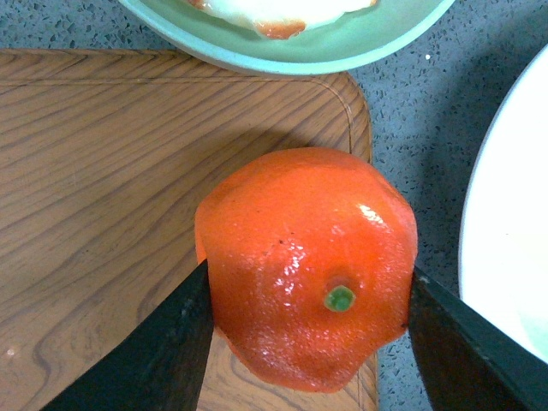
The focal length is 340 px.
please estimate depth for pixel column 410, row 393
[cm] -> 17.5
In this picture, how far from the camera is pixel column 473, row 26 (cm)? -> 16.9
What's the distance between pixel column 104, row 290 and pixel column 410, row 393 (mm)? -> 156
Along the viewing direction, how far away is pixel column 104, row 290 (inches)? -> 5.0
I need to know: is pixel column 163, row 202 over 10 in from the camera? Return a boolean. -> False
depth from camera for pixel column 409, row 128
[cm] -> 16.5
